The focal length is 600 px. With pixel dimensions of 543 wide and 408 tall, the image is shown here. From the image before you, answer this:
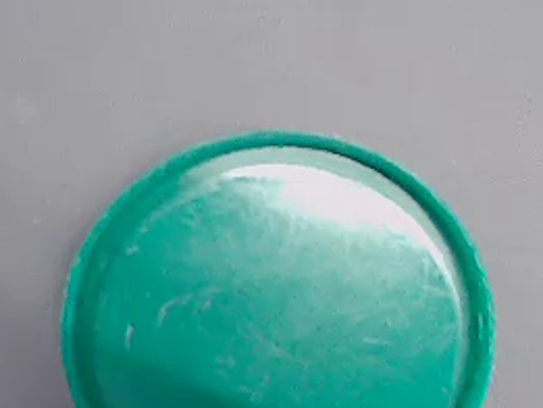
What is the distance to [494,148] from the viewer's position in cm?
11.3

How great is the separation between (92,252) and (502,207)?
0.08 meters

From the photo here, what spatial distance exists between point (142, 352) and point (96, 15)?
68mm

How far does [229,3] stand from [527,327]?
93mm

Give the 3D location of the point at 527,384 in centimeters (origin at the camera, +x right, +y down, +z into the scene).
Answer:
(5.8, 4.2, 11.6)

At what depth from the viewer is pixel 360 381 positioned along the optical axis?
4.35 inches

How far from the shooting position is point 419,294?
0.361ft

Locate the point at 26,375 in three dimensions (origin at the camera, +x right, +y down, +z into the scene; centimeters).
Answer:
(-5.4, 3.9, 11.3)

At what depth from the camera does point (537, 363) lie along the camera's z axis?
11.6 cm

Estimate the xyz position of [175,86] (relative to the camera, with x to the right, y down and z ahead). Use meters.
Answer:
(-0.018, -0.022, 0.111)

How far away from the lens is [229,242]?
0.355 ft

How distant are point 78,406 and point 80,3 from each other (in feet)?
0.27

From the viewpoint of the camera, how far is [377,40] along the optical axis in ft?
0.36

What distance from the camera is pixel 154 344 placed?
0.359 ft

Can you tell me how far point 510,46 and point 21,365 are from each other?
0.413ft

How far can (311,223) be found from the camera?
4.27 inches

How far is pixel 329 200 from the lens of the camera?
0.11 metres

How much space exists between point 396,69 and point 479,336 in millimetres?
56
